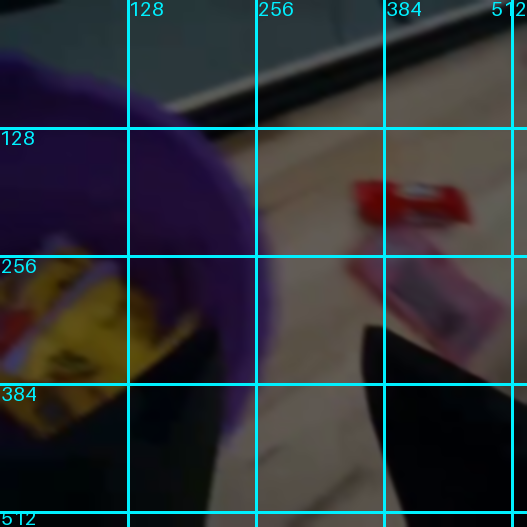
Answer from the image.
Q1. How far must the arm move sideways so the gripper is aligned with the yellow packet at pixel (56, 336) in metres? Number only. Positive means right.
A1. -0.101

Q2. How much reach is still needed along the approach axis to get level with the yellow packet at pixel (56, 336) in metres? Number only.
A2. 0.093

